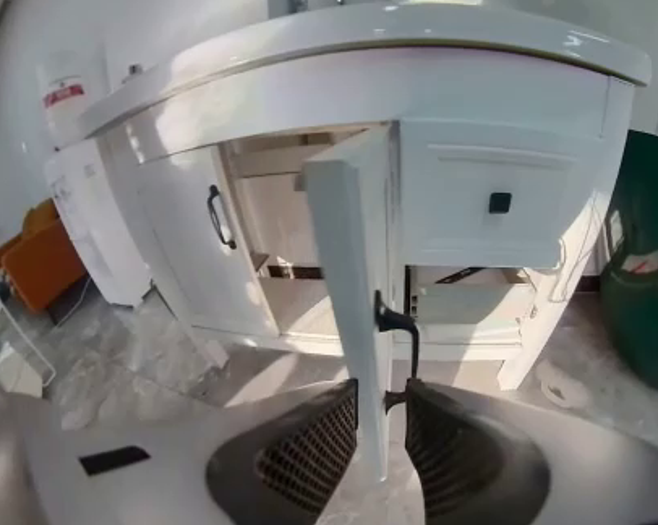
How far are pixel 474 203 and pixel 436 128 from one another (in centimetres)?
11.4

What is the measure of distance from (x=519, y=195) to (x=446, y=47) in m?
0.212

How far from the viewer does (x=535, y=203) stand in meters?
0.257

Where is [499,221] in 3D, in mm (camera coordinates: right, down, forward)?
(240, -60, 289)

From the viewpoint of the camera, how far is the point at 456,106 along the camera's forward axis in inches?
9.16

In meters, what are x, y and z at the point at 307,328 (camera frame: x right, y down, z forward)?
(-0.054, 0.155, 0.582)

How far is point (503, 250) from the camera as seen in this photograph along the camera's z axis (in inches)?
12.22

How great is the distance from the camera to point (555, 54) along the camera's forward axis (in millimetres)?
151

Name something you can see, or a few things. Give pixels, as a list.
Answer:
- open cabinet door (349, 268)

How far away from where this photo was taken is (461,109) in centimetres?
23.3

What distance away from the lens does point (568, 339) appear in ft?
1.724

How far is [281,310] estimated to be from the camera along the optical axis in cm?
60.7

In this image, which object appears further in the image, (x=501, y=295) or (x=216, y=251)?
(x=216, y=251)

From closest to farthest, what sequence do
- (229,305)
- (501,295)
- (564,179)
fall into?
(564,179)
(501,295)
(229,305)

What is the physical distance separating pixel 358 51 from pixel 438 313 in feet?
1.486

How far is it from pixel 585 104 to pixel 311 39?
1.147ft

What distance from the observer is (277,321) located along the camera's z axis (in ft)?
1.948

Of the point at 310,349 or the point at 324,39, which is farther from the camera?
the point at 310,349
